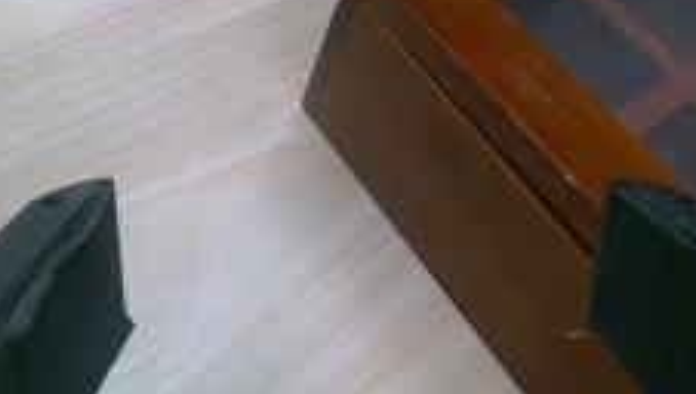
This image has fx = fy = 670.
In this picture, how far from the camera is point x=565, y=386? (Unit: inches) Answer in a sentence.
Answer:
The camera sees point x=565, y=386 at a depth of 6.7 in.
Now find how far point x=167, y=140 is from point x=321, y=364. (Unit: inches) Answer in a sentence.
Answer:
A straight line from point x=321, y=364 to point x=167, y=140 would be 3.0 in long.
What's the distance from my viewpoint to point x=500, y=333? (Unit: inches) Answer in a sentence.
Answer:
Point x=500, y=333 lies at roughly 7.1 in from the camera.
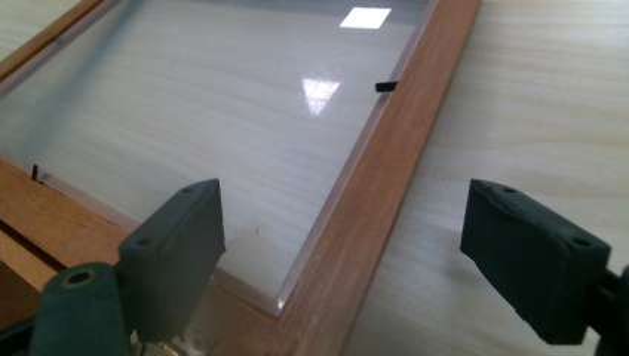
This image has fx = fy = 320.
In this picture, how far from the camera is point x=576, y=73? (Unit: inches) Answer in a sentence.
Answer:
The camera sees point x=576, y=73 at a depth of 5.3 in.
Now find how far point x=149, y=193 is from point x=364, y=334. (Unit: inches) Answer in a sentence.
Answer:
A straight line from point x=364, y=334 to point x=149, y=193 would be 5.2 in long.
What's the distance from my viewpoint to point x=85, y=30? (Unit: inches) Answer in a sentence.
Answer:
Point x=85, y=30 lies at roughly 10.2 in from the camera.
